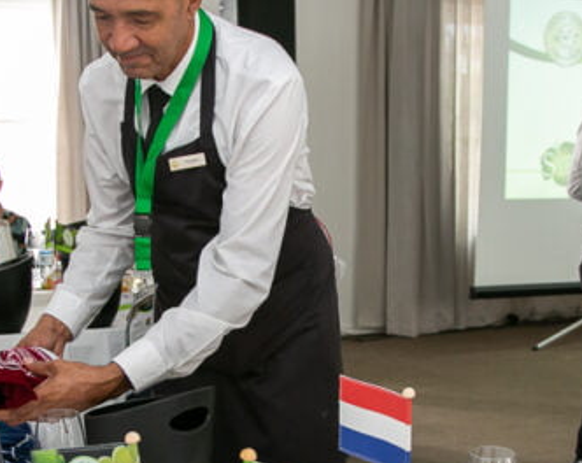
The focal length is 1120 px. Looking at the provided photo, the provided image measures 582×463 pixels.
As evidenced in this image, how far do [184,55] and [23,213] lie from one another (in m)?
5.48

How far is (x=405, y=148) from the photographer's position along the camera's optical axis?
747 cm

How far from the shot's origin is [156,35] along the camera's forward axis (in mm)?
2061

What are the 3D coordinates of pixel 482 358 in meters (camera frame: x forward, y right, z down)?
(6.85, 1.19, 0.79)

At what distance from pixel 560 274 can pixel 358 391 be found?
22.8 ft

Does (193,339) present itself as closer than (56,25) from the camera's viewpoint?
Yes

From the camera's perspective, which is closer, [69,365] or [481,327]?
[69,365]

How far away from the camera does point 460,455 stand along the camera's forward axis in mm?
4771

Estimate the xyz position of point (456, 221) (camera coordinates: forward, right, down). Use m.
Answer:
(7.72, 1.15, -0.06)

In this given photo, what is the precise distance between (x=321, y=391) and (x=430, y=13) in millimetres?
5501

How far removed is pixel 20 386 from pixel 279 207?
636mm

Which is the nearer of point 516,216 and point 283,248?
point 283,248

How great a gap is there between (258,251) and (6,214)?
3.09 m

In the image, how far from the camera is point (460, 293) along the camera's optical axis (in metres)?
7.77

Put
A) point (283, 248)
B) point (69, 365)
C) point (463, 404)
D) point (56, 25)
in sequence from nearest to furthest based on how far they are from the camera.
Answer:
point (69, 365) → point (283, 248) → point (463, 404) → point (56, 25)

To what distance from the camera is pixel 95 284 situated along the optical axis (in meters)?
2.41

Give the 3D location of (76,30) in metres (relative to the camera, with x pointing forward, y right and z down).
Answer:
(7.10, -1.32, -1.23)

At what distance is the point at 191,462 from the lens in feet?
5.30

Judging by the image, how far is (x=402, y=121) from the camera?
24.5ft

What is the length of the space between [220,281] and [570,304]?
21.2 ft

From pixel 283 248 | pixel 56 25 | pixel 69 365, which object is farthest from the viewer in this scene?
pixel 56 25

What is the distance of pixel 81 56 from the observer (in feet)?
23.4

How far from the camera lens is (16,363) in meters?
1.85
